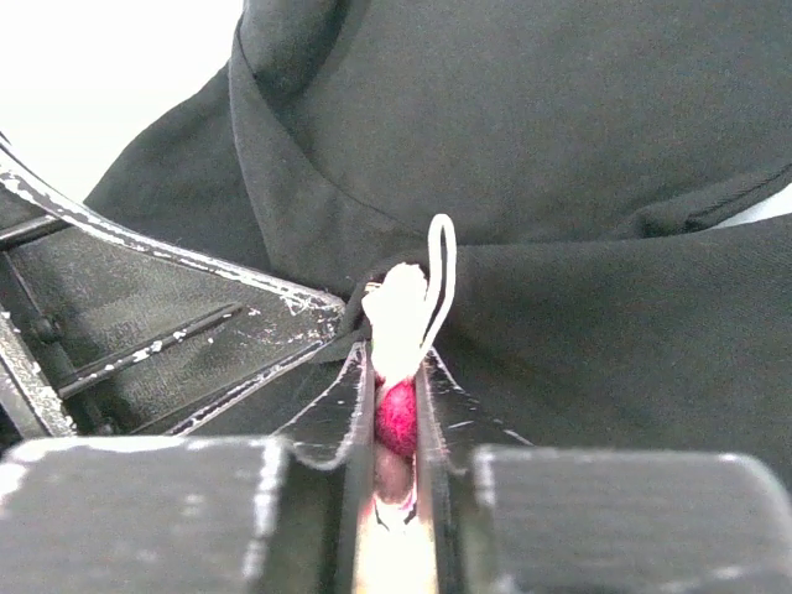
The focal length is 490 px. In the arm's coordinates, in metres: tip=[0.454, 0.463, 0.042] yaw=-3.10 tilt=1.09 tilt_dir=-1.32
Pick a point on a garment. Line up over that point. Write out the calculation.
Garment: pixel (584, 135)
Going straight down, the gripper lands at: (411, 356)
Error right in the image ≈ 0.059 m
Error up in the image ≈ 0.069 m
Image right, in the arm's axes = (cos(yaw), sin(yaw)) = (cos(-3.10), sin(-3.10)) = (-0.999, -0.042)
Image up, in the arm's axes = (-sin(yaw), cos(yaw)) = (0.042, -0.999)
Move = error right × image right + error up × image up = 0.059 × (-0.999, -0.042) + 0.069 × (0.042, -0.999) = (-0.056, -0.071) m
New position = tip + move = (0.454, 0.463) + (-0.056, -0.071) = (0.398, 0.392) m
Length of the move = √((-0.056)² + (-0.071)²) = 0.090 m
Already lined up (within 0.02 m)? 0.090 ≥ 0.02, so no
